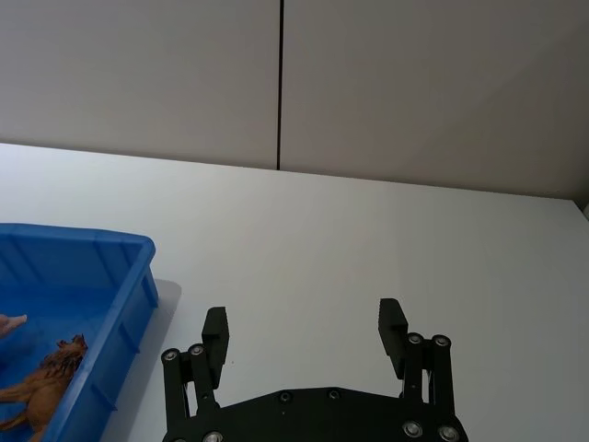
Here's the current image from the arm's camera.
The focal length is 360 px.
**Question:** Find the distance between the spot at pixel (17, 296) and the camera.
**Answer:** Roughly 343 millimetres.

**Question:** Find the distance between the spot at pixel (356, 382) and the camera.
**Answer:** Roughly 301 millimetres.

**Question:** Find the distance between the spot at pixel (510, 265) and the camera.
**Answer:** Roughly 403 millimetres.

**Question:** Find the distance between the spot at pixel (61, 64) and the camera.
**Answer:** Roughly 466 millimetres.

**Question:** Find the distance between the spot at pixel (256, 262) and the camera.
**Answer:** Roughly 395 millimetres.

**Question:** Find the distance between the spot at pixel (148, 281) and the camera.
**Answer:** Roughly 318 millimetres.

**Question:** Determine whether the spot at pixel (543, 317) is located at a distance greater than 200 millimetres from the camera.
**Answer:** yes

